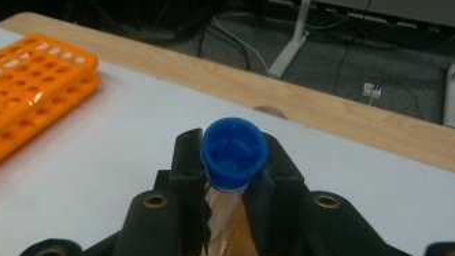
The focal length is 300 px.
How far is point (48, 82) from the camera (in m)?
0.334
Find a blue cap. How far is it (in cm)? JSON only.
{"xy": [233, 138], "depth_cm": 9.5}
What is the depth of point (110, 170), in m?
0.300
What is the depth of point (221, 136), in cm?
9.4
